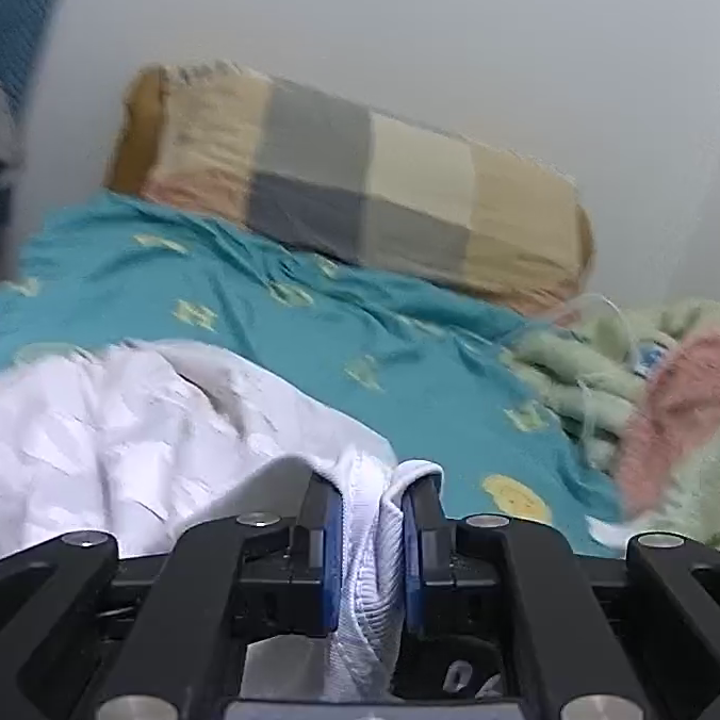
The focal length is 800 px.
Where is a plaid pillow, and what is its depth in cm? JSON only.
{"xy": [313, 170], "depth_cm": 116.1}
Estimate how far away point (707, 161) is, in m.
1.549
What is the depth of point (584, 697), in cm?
6.3
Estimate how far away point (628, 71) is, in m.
1.467
